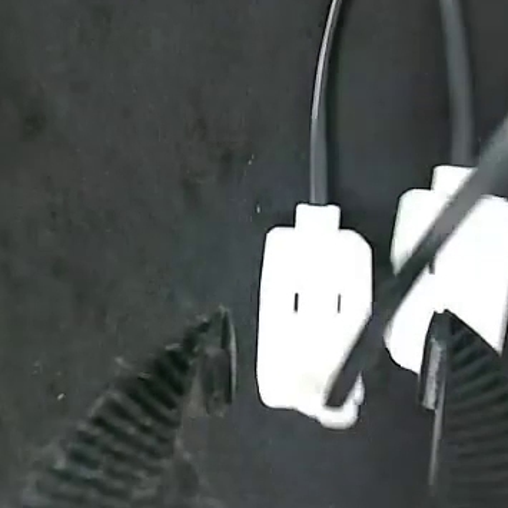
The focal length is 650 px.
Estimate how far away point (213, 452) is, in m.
0.205
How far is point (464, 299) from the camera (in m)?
0.183
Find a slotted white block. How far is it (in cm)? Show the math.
Pixel: (314, 301)
Edges: (305, 413), (323, 206)
Size in the image = sqrt((323 - 305)^2 + (413 - 206)^2) = 208 px
Actual size ≈ 6.0 cm
Depth = focal length * actual size / size in the image = 650 * 6.0 / 208 = 18.8 cm
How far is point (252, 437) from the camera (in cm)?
20.5
